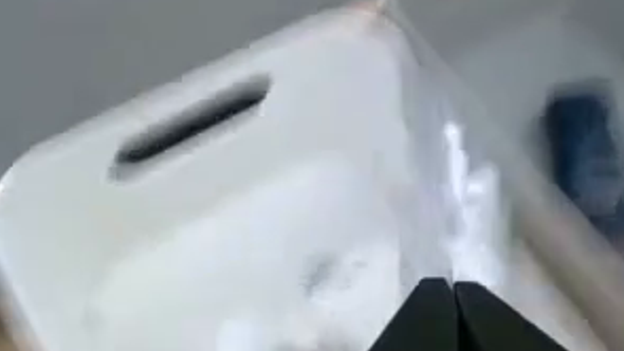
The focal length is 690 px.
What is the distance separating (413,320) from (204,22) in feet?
4.125

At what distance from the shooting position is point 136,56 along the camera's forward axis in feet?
4.097

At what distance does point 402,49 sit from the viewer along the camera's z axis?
0.232 meters

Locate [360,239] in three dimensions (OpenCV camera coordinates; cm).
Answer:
(2.1, 2.7, 28.0)

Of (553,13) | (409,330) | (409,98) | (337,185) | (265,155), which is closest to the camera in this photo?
(409,330)

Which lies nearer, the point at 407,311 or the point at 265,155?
the point at 407,311

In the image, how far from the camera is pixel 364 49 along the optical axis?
232 millimetres

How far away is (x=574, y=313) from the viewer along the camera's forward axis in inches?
8.30

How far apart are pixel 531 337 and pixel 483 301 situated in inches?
0.54

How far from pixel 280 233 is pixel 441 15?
4.34 inches

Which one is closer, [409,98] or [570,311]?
[570,311]

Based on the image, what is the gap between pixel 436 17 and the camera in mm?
277

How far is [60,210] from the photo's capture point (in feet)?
0.690

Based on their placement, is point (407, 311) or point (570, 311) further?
point (570, 311)

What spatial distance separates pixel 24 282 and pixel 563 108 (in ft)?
0.721

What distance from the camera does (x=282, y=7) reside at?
1.312 metres

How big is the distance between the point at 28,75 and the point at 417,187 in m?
1.109

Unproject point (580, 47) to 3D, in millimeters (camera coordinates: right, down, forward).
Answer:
(133, -64, 328)

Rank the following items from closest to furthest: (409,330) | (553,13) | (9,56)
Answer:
1. (409,330)
2. (553,13)
3. (9,56)

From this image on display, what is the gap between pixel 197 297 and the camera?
0.266 metres

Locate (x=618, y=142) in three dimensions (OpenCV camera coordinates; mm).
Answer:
(133, -14, 284)

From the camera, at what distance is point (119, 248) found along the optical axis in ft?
0.806

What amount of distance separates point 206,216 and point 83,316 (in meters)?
0.077
